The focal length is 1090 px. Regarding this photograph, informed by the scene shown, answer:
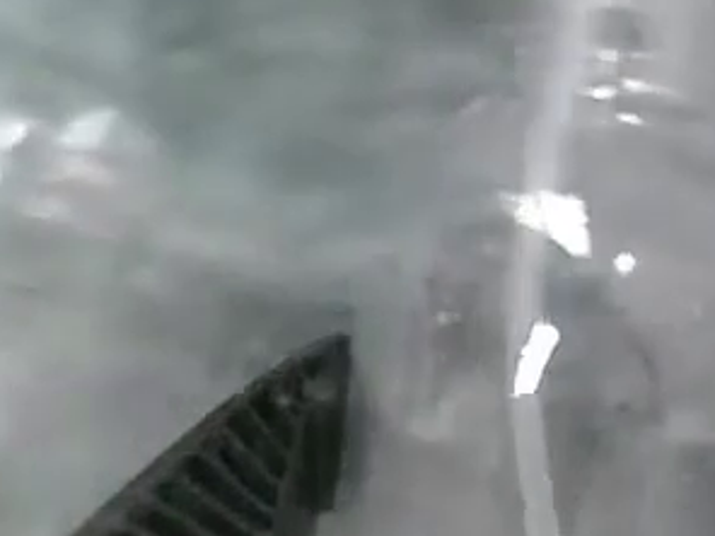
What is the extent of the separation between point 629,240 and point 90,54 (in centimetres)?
6.4

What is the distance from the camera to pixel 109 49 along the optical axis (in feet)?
0.408

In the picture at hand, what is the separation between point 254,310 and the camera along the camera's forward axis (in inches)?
5.16

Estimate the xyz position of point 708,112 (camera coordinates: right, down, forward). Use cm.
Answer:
(3.9, -1.7, 11.8)

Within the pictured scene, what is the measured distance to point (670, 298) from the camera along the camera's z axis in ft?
0.403

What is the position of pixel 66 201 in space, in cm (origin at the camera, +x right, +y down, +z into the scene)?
(-3.3, -0.8, 13.0)

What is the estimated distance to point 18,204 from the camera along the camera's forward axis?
0.427ft

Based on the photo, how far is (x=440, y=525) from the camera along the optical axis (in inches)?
4.91

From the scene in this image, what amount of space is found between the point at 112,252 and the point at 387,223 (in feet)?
0.105

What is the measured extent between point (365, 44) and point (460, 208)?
0.021m

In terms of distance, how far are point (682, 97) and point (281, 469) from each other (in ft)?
0.193

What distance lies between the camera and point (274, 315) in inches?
5.16

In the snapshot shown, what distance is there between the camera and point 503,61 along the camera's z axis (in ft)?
0.393

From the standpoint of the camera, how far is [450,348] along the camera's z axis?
0.120 metres

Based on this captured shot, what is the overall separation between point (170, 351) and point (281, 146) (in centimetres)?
2.8

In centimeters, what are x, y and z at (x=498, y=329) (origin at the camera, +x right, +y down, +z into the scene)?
(1.6, 0.7, 12.0)

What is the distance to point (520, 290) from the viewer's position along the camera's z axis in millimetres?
121
